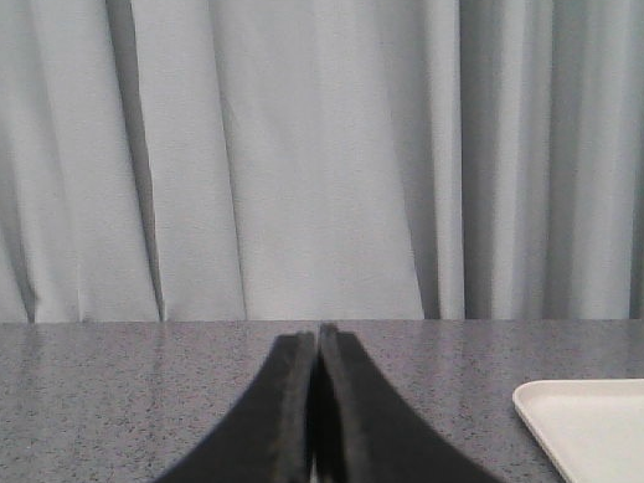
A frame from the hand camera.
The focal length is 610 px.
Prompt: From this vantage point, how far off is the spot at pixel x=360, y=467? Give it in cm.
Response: 7.3

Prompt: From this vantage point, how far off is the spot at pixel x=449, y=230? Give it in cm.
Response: 63.9

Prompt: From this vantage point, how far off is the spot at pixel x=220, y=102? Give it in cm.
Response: 62.0

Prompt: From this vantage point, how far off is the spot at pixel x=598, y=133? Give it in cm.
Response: 62.8

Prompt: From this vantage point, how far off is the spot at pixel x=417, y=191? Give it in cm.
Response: 64.9

